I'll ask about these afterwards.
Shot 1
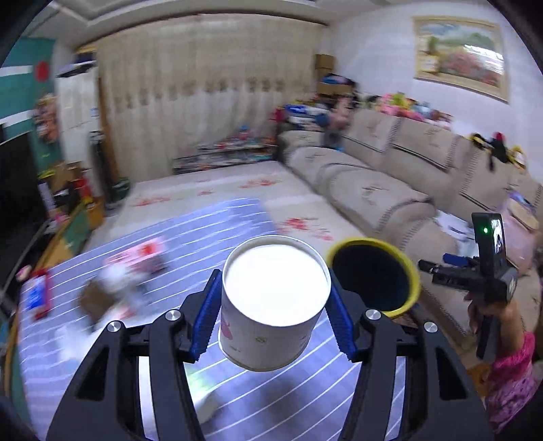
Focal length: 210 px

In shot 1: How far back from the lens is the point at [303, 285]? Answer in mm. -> I'd say 102mm.
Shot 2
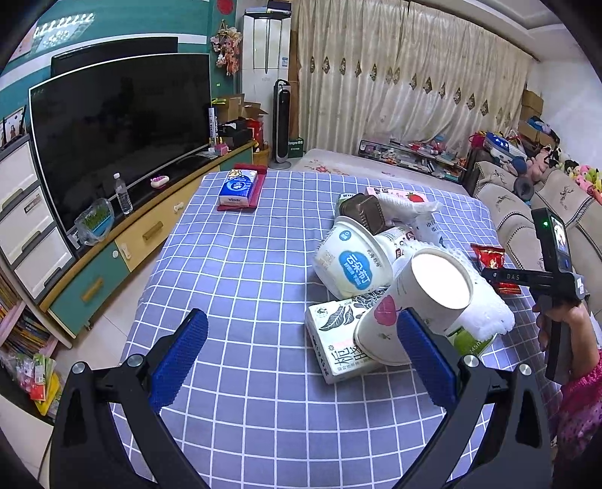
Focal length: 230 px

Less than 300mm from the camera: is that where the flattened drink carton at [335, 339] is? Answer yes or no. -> Yes
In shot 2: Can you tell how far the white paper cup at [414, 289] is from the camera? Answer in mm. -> The depth is 132mm.
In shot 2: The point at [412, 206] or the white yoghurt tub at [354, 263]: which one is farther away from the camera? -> It's the point at [412, 206].
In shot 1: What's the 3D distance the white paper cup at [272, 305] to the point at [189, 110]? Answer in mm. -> About 2829mm apart.
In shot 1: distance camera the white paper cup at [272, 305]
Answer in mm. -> About 92mm from the camera.
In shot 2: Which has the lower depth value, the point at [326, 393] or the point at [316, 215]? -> The point at [326, 393] is nearer the lens.
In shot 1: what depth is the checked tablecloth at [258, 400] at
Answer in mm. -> I'd estimate 182mm.
